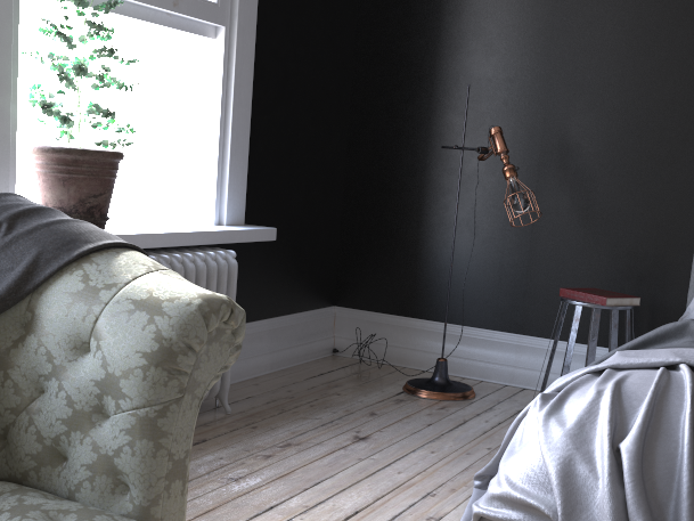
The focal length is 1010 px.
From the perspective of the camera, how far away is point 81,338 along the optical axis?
2.55 metres

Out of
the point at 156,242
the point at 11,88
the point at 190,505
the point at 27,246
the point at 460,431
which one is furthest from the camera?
the point at 460,431

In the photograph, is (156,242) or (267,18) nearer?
(156,242)

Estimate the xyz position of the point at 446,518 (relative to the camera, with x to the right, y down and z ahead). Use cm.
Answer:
(38, 98, 376)

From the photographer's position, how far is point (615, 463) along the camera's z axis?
124 inches

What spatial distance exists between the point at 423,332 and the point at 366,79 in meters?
1.68

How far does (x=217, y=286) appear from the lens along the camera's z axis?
16.2 ft

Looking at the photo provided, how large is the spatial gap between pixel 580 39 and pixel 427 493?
10.4 ft

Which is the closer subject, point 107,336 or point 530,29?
point 107,336

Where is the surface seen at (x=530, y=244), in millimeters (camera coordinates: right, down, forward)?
(1132, -99, 6206)

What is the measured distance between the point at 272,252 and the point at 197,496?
243cm

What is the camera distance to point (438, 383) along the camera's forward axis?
585cm

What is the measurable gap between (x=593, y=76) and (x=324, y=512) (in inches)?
134

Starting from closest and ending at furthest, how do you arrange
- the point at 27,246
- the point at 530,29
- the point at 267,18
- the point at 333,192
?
the point at 27,246 → the point at 267,18 → the point at 530,29 → the point at 333,192

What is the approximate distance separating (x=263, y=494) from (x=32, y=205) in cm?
161

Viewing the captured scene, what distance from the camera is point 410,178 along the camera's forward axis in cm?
655

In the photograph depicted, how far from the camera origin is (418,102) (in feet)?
21.3

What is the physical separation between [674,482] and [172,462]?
1602mm

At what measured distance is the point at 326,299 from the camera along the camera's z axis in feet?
22.1

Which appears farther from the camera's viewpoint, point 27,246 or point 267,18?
point 267,18

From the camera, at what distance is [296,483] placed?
4.05 metres

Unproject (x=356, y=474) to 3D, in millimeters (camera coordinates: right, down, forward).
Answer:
(38, 906, 4224)

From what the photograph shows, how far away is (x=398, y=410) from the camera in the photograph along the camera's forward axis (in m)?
5.39
